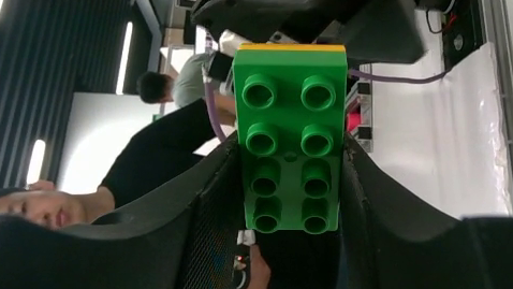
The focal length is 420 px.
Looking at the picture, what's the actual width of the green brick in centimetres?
Approximately 3.0 cm
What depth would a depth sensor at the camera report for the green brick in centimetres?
Approximately 11.8 cm
